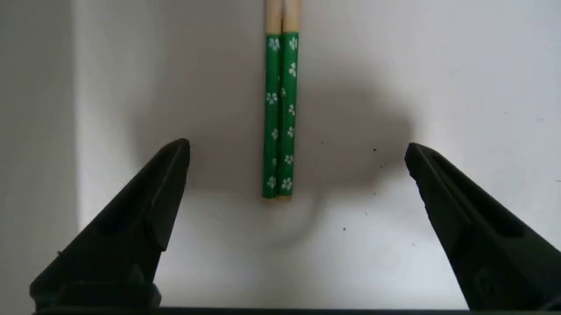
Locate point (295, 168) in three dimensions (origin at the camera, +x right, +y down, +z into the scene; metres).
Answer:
(0.008, 0.006, 0.150)

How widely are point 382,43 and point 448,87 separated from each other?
41mm

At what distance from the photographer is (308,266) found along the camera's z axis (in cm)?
16.0

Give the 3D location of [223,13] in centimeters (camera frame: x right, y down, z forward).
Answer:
(-2.6, -6.8, 13.5)

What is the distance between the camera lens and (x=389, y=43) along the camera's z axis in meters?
0.140

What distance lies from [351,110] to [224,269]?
0.110 meters

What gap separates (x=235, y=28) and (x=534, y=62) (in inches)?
5.88

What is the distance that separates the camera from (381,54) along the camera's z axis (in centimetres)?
14.1

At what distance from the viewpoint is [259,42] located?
5.44 inches

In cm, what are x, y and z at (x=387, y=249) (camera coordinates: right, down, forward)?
(6.0, 5.2, 15.9)

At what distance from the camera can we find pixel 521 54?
14.2 centimetres

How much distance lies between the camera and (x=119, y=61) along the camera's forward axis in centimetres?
13.6

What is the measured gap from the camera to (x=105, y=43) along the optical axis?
13.3cm

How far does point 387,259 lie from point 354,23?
0.126 meters

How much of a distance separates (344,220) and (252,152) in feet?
0.204

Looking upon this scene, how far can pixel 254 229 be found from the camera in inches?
6.12

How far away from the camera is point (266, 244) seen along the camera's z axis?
0.515 ft

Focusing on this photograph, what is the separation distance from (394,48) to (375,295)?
135 millimetres
